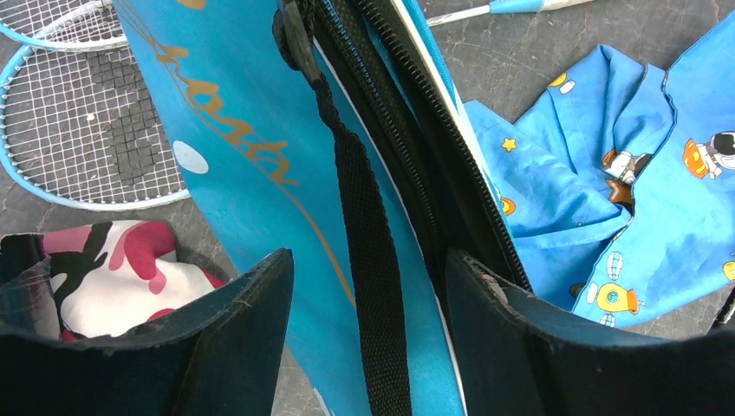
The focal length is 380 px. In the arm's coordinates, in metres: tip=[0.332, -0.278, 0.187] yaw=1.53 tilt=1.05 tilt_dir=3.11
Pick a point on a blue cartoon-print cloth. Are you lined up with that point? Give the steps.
Blue cartoon-print cloth: pixel (611, 164)
Going straight down, the gripper lands at: (368, 255)
Gap right in the picture ≈ 0.198 m
Gap up in the picture ≈ 0.079 m
Picture right, in the arm's axes = (cos(yaw), sin(yaw)) = (cos(1.53), sin(1.53)) = (0.041, 0.999)
Picture up, in the arm's axes = (-sin(yaw), cos(yaw)) = (-0.999, 0.041)
Move = gap right × picture right + gap up × picture up = 0.198 × (0.041, 0.999) + 0.079 × (-0.999, 0.041) = (-0.071, 0.201) m
New position = tip + move = (0.332, -0.278) + (-0.071, 0.201) = (0.261, -0.077) m
Length of the move = √((-0.071)² + 0.201²) = 0.213 m
Lined up (within 0.02 m)? 0.213 ≥ 0.02, so no
